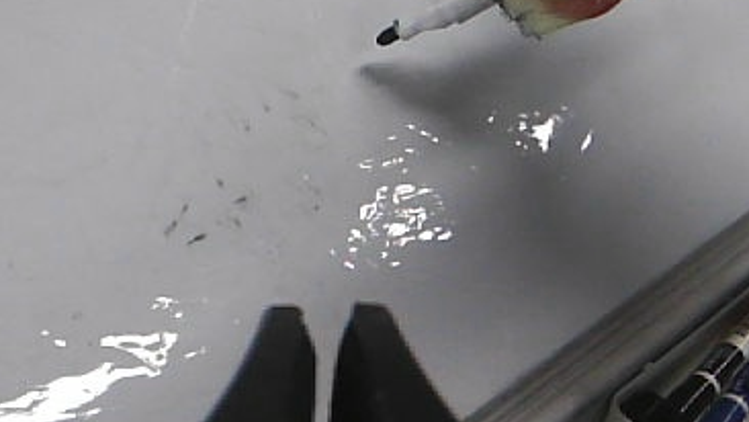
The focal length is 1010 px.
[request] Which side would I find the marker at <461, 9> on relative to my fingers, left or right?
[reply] right
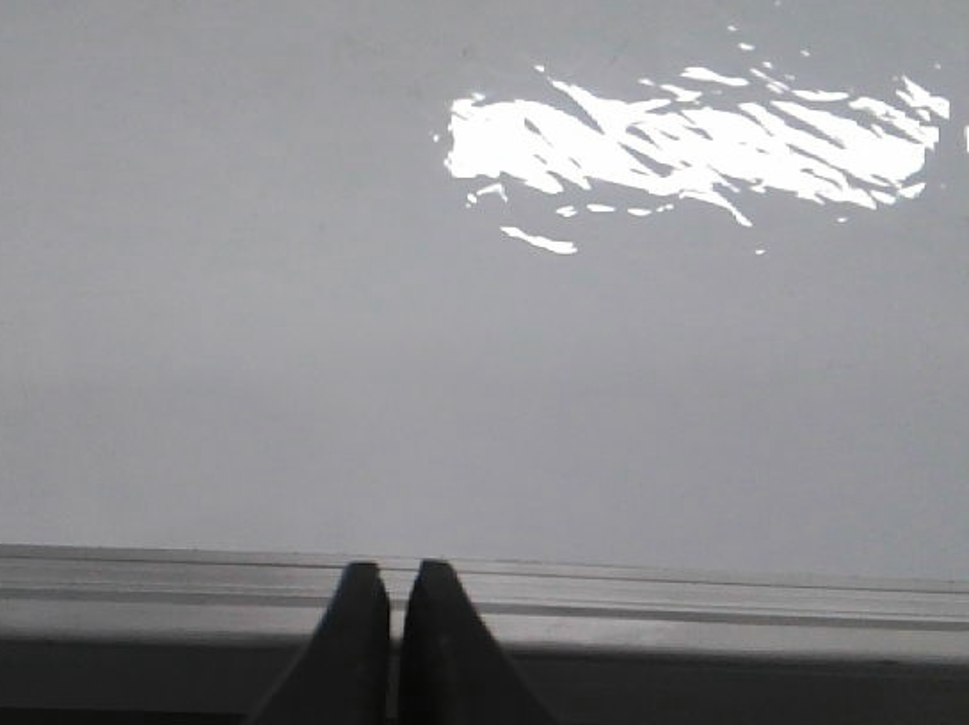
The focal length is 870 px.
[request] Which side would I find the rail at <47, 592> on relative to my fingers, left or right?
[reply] left
